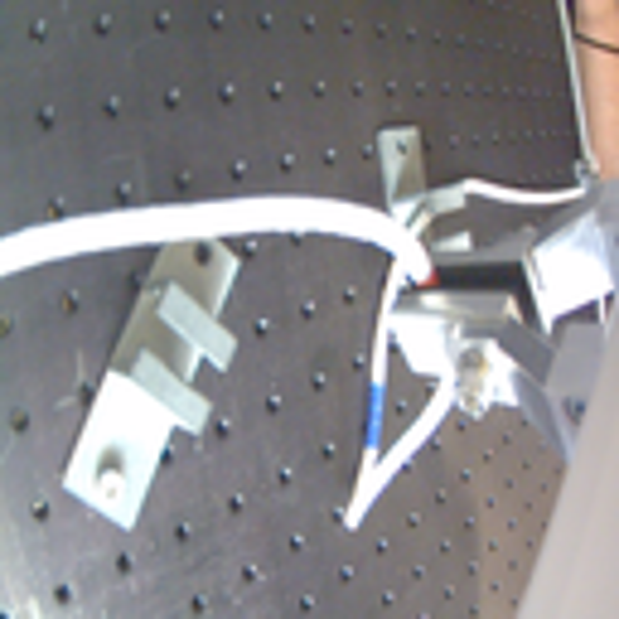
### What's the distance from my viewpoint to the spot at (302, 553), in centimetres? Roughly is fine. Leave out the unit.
24

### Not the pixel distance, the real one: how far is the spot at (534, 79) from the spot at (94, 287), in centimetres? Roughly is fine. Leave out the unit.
36

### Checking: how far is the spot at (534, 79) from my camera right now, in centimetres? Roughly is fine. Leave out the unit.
38

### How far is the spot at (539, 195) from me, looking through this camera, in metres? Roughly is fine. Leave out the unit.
0.37

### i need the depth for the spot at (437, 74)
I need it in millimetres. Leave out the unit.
302

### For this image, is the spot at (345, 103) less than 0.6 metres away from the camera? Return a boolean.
true

